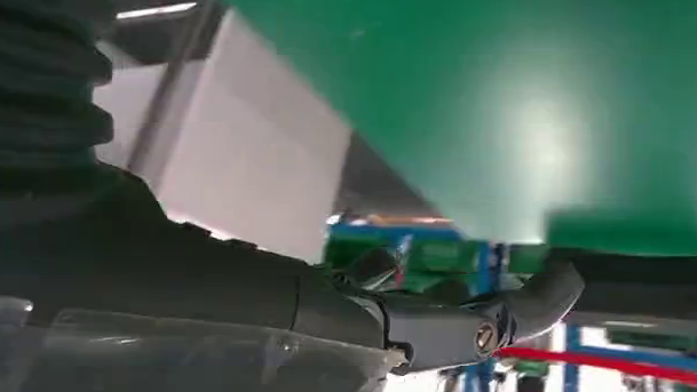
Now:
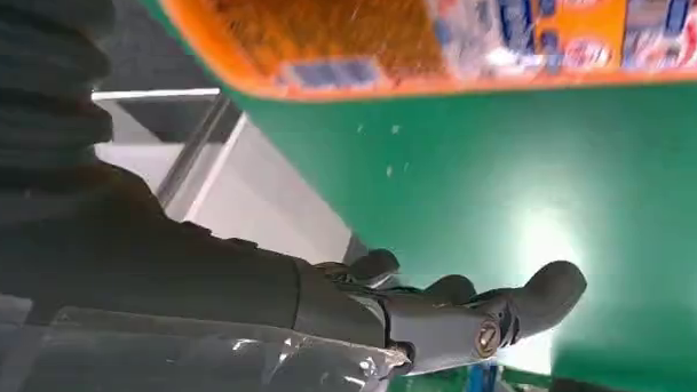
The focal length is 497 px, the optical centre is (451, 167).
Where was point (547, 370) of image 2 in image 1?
[542, 238]
